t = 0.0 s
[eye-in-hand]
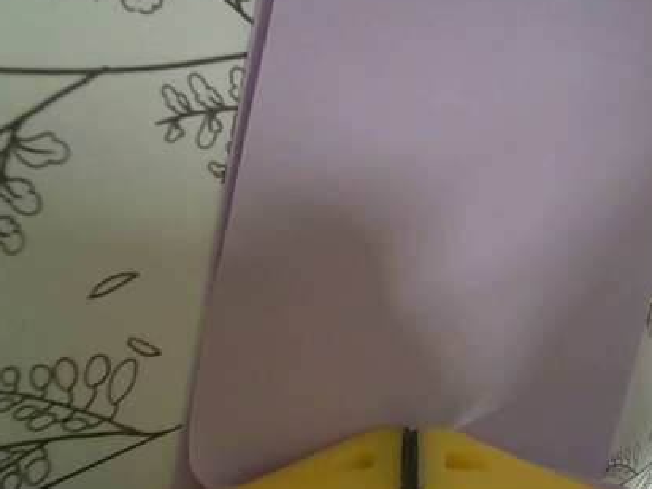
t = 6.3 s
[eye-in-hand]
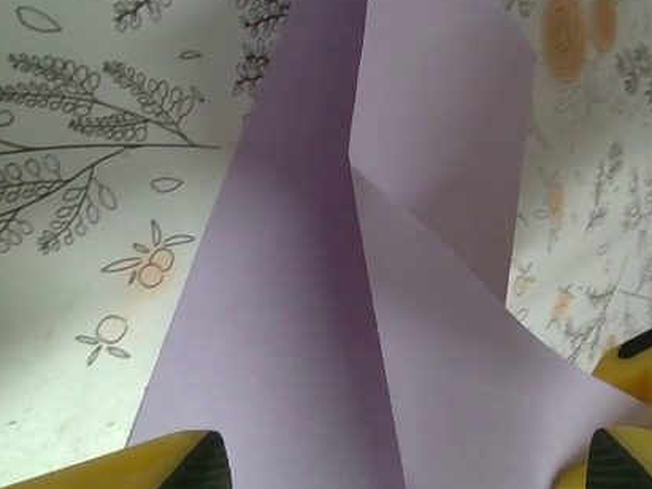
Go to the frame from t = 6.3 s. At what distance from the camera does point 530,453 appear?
11.9 cm
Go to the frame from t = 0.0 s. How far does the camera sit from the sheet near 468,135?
8.8 cm
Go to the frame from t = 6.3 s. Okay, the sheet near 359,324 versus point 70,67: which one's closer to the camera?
point 70,67
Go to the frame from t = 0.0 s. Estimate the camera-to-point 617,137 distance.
11.1 cm
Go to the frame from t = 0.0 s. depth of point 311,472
7.7 cm
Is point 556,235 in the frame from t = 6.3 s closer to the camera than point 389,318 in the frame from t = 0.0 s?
no
